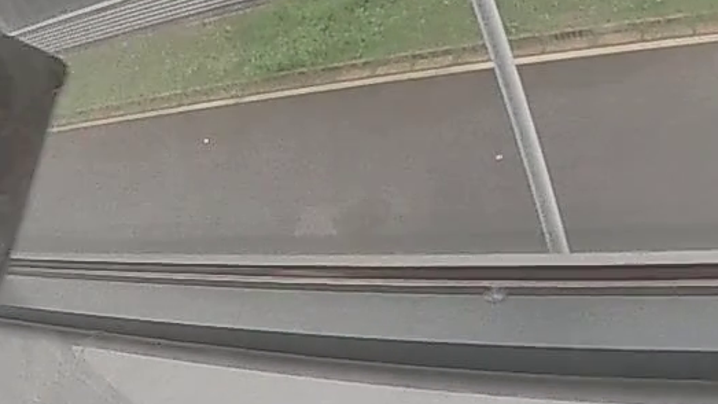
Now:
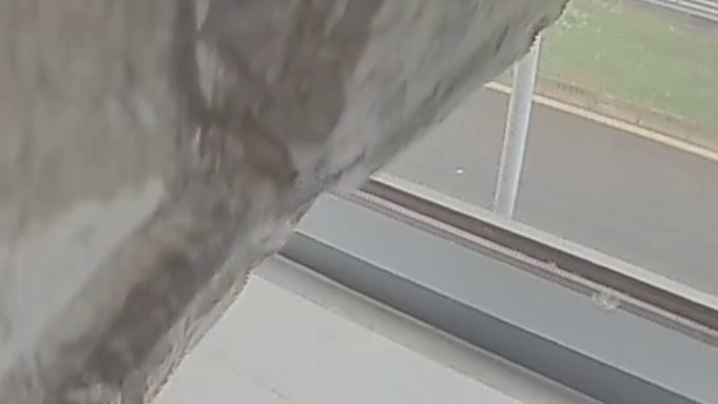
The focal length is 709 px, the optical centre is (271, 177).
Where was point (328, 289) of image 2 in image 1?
[302, 360]
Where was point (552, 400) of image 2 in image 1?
[488, 385]
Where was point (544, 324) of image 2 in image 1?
[455, 330]
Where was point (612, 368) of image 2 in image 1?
[516, 345]
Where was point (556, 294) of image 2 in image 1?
[461, 302]
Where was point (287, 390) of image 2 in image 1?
out of view
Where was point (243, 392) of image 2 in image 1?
out of view
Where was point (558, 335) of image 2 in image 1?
[467, 335]
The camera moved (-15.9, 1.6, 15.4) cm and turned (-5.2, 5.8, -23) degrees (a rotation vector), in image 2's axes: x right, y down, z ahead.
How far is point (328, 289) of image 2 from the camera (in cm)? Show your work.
Match in image 1: (302, 360)
Lens distortion: small
Without the rotation = (302, 360) rotated by (5.2, -5.8, 23) degrees = (172, 279)
Disparity in x = 172 - 328 = -156 px
Pixels from centre = 172 - 271 = -99 px
Depth = (focal length * move right - pixels from centre * move ahead) / disparity = (709 * (-15.9) - (-99) * 15.4) / (-156) = (-11273.1 - (-1524.6)) / (-156) = -9748.5 / (-156) = 62.5 cm
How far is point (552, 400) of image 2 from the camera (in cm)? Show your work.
Match in image 1: (488, 385)
Lens distortion: too large to triangulate
Depth by eye ~ 51.4 cm
